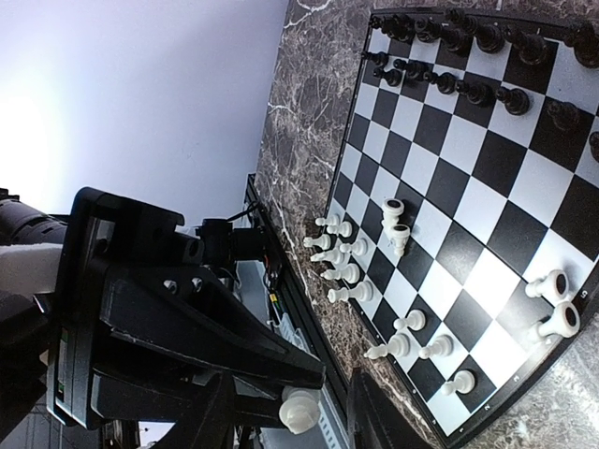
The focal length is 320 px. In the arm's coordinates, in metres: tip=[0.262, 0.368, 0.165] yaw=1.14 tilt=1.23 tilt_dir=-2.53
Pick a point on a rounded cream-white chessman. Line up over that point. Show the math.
Rounded cream-white chessman: at (299, 410)
Where the gripper would land: (301, 386)
Offset right in the image ~ 0.007 m
Offset up in the image ~ -0.006 m
Image right, in the arm's axes = (cos(yaw), sin(yaw)) = (cos(1.14), sin(1.14)) = (0.418, 0.909)
Image up, in the arm's axes = (-sin(yaw), cos(yaw)) = (-0.909, 0.418)
Move = offset right * image right + offset up * image up = 0.007 * (0.418, 0.909) + (-0.006) * (-0.909, 0.418) = (0.008, 0.004) m
Target = tip + move = (0.262, 0.368) + (0.008, 0.004) = (0.270, 0.372) m
Distance to move = sqrt(0.008**2 + 0.004**2) = 0.009 m
Lined up already (within 0.02 m)? 0.009 < 0.02, so yes
